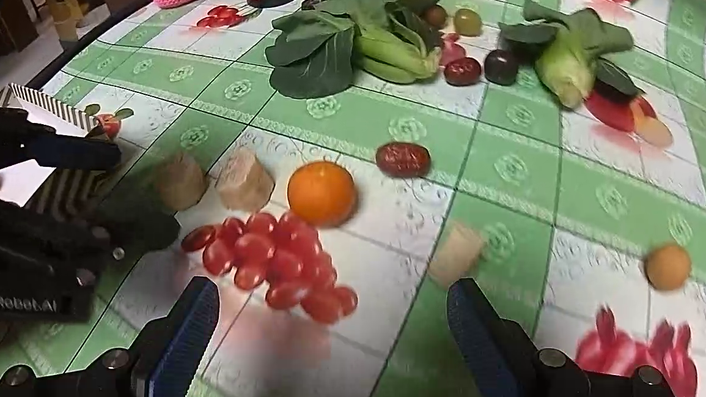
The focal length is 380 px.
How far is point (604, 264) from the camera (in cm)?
15.5
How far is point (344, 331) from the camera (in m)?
0.152
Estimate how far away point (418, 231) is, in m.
0.180
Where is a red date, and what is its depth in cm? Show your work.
Location: (404, 161)
Edges: (375, 159), (430, 159)
Size in the image = 430 - 375 = 55 px
Real size ≈ 2.9 cm
Distance from the camera = focal length · real size / size in the image = 380 · 2.9 / 55 = 20.0 cm
